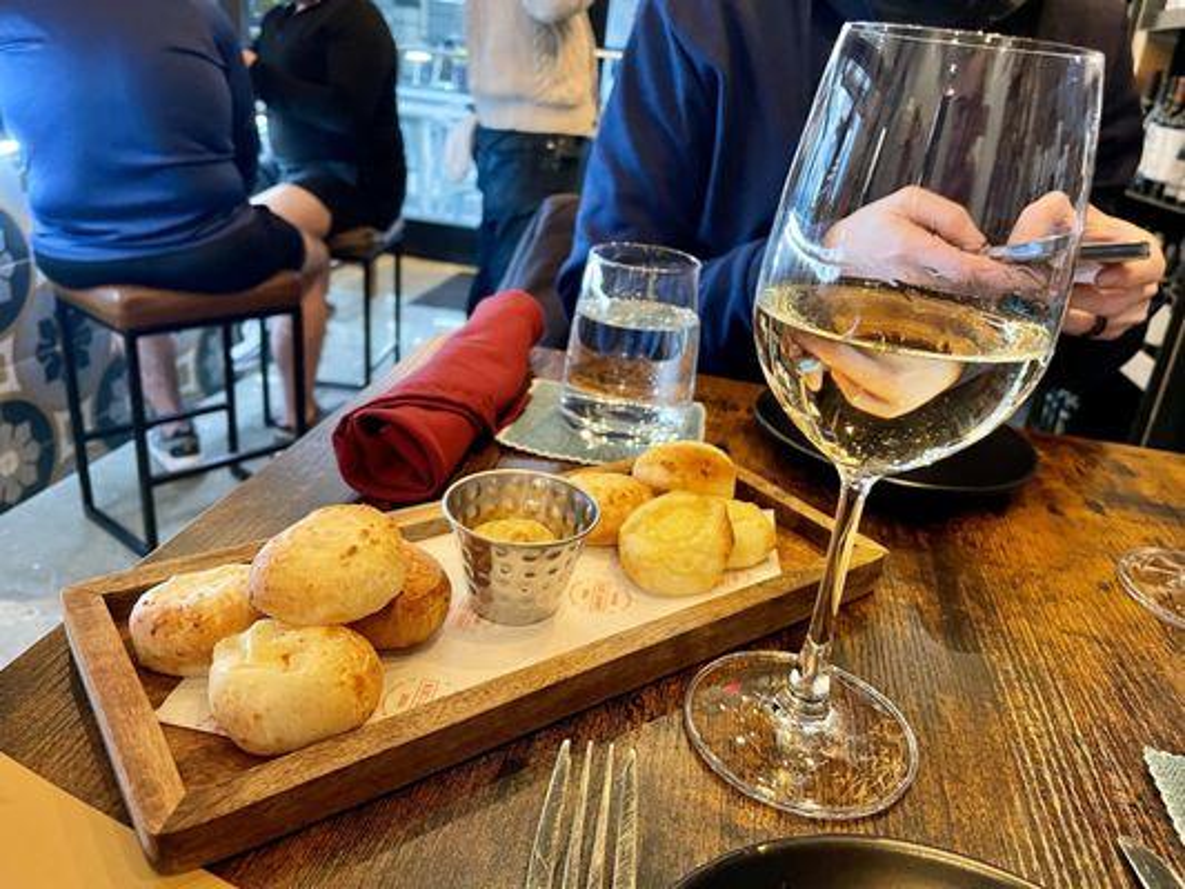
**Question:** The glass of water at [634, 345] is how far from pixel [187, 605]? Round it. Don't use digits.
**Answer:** twenty-seven centimetres

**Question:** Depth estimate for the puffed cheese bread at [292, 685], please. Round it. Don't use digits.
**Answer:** thirty-seven centimetres

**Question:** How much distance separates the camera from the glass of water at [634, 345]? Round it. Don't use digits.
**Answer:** sixty centimetres

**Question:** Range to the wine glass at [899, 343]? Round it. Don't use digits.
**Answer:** thirty-nine centimetres

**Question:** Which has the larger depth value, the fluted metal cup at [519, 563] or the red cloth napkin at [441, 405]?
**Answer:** the red cloth napkin

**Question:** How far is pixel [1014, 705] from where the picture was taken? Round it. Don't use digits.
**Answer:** forty-four centimetres

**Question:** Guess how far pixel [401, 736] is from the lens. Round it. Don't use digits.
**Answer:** thirty-seven centimetres

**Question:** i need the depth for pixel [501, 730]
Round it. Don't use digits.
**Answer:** forty centimetres

